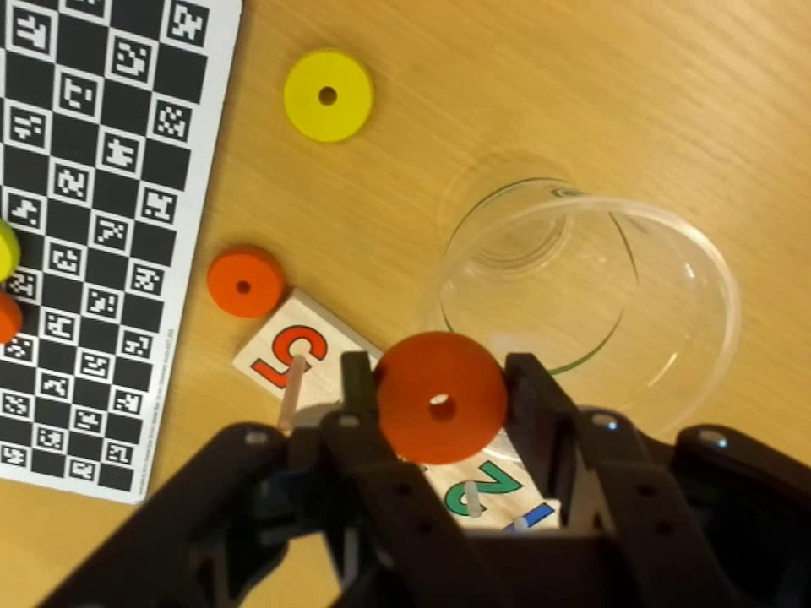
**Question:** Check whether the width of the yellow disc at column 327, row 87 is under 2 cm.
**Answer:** No

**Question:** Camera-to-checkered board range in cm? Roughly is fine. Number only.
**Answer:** 26

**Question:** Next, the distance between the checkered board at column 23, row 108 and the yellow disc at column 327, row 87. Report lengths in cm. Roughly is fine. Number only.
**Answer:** 13

